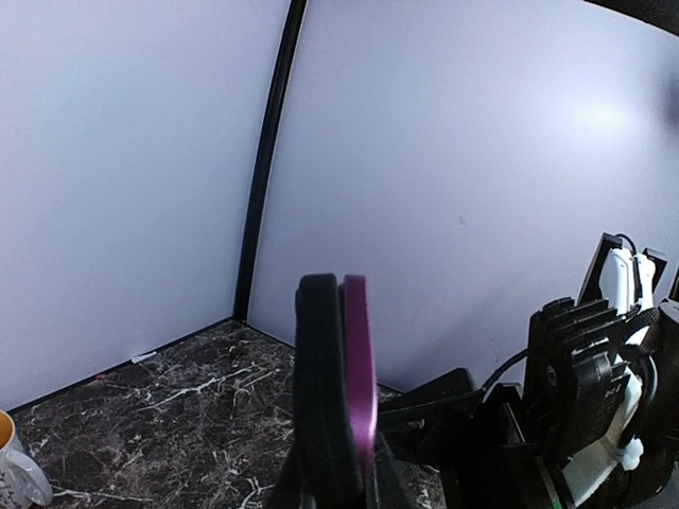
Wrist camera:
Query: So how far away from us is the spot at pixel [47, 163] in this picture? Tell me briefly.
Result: Somewhere near 0.422 m.
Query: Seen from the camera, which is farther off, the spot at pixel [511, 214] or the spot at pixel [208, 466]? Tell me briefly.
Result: Probably the spot at pixel [511, 214].
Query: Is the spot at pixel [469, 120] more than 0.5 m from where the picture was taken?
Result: yep
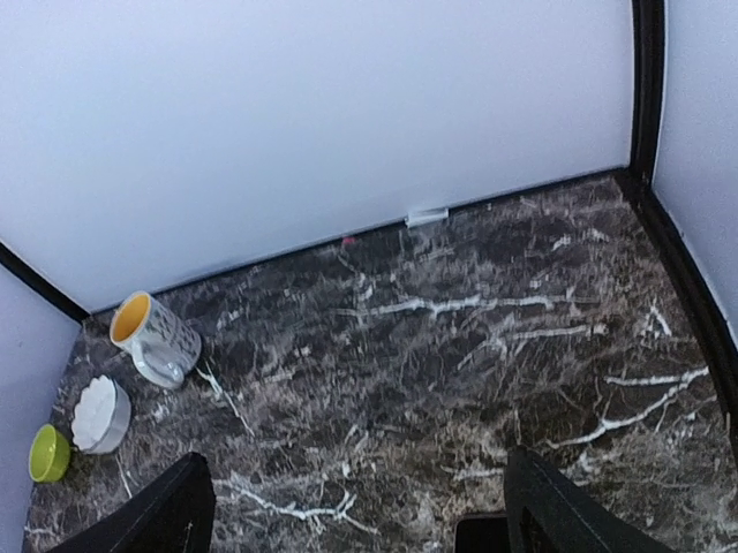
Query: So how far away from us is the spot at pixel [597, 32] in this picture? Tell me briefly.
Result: Somewhere near 0.339 m.
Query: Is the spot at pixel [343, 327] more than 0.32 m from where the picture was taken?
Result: yep
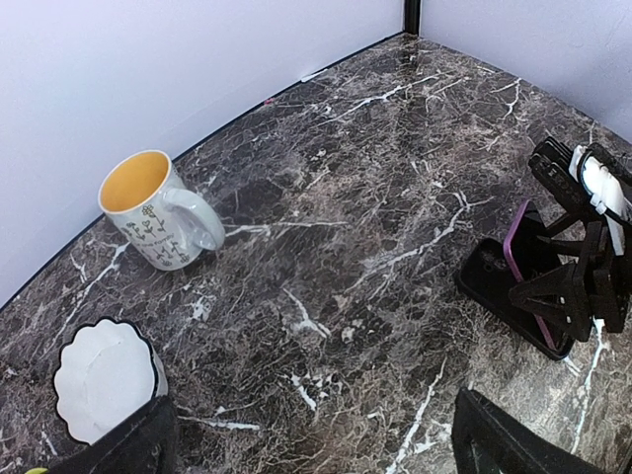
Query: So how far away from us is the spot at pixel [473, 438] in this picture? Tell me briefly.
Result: Somewhere near 0.076 m.
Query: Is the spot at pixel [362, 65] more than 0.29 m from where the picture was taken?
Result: yep
